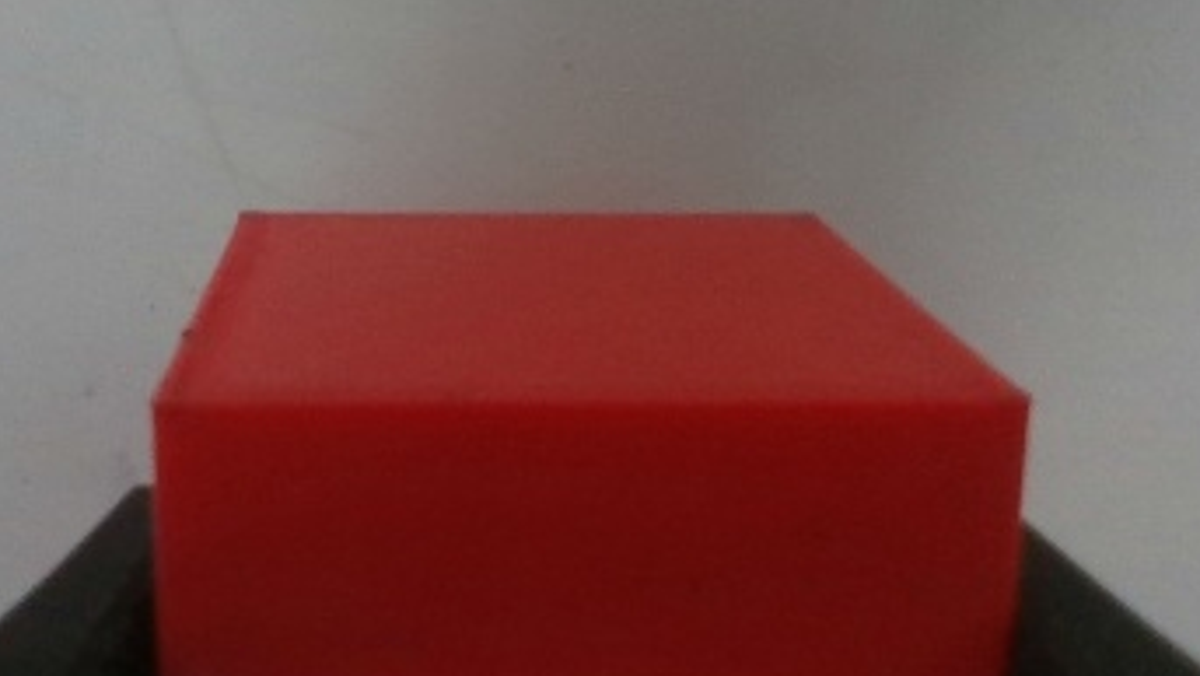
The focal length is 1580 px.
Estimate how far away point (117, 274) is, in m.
0.16
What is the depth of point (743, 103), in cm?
16.0
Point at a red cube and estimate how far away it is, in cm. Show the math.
Pixel: (589, 506)
Edges: (155, 527), (1019, 527)
Apparent size = 1019 - 155 = 864 px
Real size ≈ 5.1 cm
Distance from the camera = focal length · real size / apparent size = 1580 · 5.1 / 864 = 9.3 cm
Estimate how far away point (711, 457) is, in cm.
8.9
